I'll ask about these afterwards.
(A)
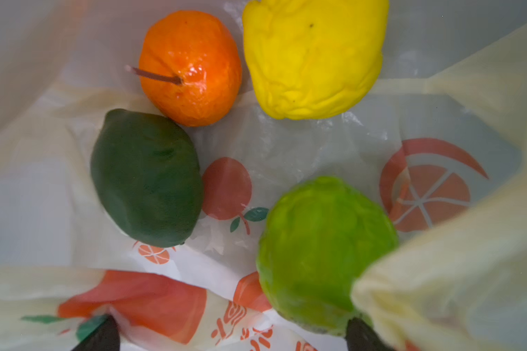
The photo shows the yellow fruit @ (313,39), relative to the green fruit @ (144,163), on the right.
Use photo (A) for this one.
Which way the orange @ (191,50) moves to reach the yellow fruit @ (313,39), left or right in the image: right.
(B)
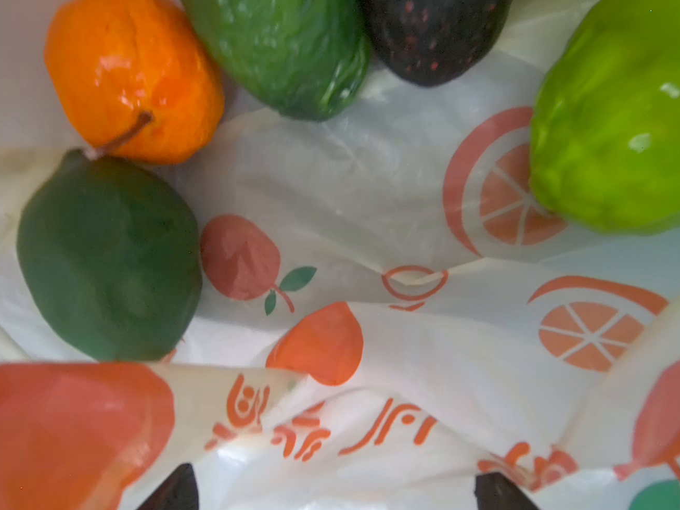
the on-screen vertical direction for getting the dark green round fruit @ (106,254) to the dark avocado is up
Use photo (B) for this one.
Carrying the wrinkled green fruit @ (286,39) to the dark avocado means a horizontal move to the right in the frame.
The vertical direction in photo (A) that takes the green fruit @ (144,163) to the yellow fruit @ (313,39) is up.
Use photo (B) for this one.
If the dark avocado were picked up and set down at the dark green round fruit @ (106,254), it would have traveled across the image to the left.
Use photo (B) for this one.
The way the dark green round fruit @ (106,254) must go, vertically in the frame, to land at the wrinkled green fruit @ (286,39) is up.
